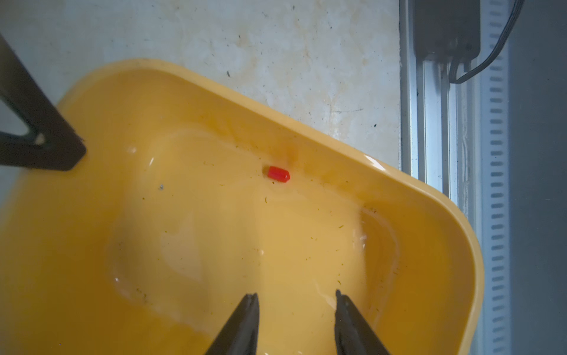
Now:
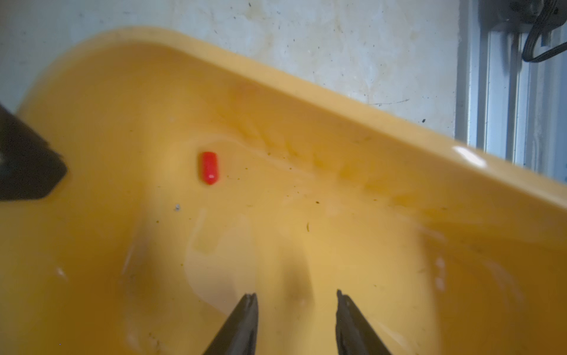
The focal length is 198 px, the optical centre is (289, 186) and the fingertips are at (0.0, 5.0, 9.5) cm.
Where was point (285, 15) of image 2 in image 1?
[266, 44]
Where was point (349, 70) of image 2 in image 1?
[315, 86]
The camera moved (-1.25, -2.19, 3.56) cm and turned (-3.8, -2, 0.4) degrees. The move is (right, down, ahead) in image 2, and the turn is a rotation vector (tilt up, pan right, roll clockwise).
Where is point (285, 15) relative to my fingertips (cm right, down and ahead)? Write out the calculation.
Match in image 1: (266, 44)
Lens distortion: small
Without the rotation = (266, 44) rotated by (3.8, 2, -0.4) degrees = (271, 24)
Parallax in x = 271 - 285 = -14 px
Pixels from centre = 271 - 289 = -18 px
Depth = (focal length · move right - pixels from centre · move ahead) / parallax = (198 · (-1.25) - (-18) · 3.56) / (-14) = (-247.5 - (-64.08)) / (-14) = -183.42 / (-14) = 13.1 cm
Right of the camera ≈ -0.3 cm
Down from the camera ≈ -10.6 cm
Offset = (right, down, depth) - fingertips = (-0.3, -10.6, 13.1) - (0.0, 5.0, 9.5) = (-0.3, -15.6, 3.6) cm
Between the fingers? no
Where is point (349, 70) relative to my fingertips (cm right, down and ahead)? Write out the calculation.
Match in image 1: (315, 86)
Lens distortion: small
Without the rotation = (315, 86) rotated by (3.8, 2, -0.4) degrees = (322, 68)
Parallax in x = 322 - 349 = -27 px
Pixels from centre = 322 - 289 = 33 px
Depth = (focal length · move right - pixels from centre · move ahead) / parallax = (198 · (-1.25) - 33 · 3.56) / (-27) = (-247.5 - 117.48) / (-27) = -364.98 / (-27) = 13.5 cm
Right of the camera ≈ 4.1 cm
Down from the camera ≈ -7.4 cm
Offset = (right, down, depth) - fingertips = (4.1, -7.4, 13.5) - (0.0, 5.0, 9.5) = (4.1, -12.4, 4.0) cm
Between the fingers? no
